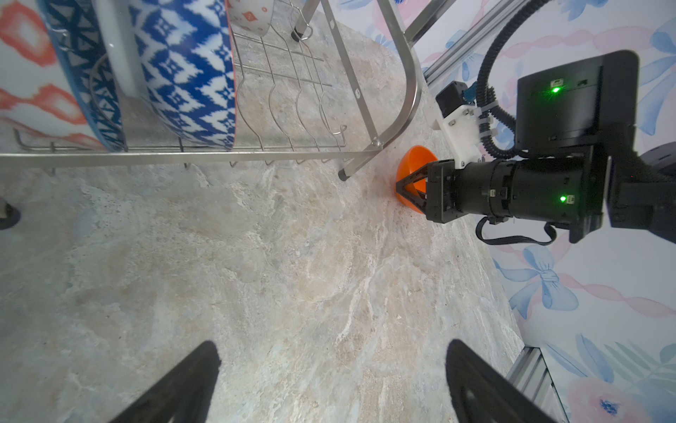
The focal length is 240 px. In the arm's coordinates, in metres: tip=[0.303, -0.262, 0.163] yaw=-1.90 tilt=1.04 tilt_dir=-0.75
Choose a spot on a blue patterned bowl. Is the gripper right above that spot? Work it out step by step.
Blue patterned bowl: at (181, 32)
Spot straight below the gripper: (235, 340)
Error right in the image ≈ -0.081 m
Error up in the image ≈ 0.129 m
Image right, in the arm's axes = (cos(yaw), sin(yaw)) = (cos(-1.90), sin(-1.90)) = (-0.323, -0.946)
Image up, in the arm's axes = (-sin(yaw), cos(yaw)) = (0.946, -0.323)
Move = error right · image right + error up · image up = -0.081 · (-0.323, -0.946) + 0.129 · (0.946, -0.323) = (0.148, 0.035) m
New position = tip + move = (0.303, -0.262) + (0.148, 0.035) = (0.451, -0.227) m
Length of the move = √(0.148² + 0.035²) = 0.152 m
Lined up (within 0.02 m)? 0.152 ≥ 0.02, so no
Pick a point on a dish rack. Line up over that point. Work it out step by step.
Dish rack: at (52, 156)
Spot straight below the gripper: (235, 340)
Error right in the image ≈ -0.118 m
Error up in the image ≈ 0.076 m
Image right, in the arm's axes = (cos(yaw), sin(yaw)) = (cos(-1.90), sin(-1.90)) = (-0.323, -0.946)
Image up, in the arm's axes = (-sin(yaw), cos(yaw)) = (0.946, -0.323)
Move = error right · image right + error up · image up = -0.118 · (-0.323, -0.946) + 0.076 · (0.946, -0.323) = (0.110, 0.087) m
New position = tip + move = (0.303, -0.262) + (0.110, 0.087) = (0.413, -0.175) m
Length of the move = √(0.110² + 0.087²) = 0.140 m
Lined up to begin with (within 0.02 m)? 0.140 ≥ 0.02, so no
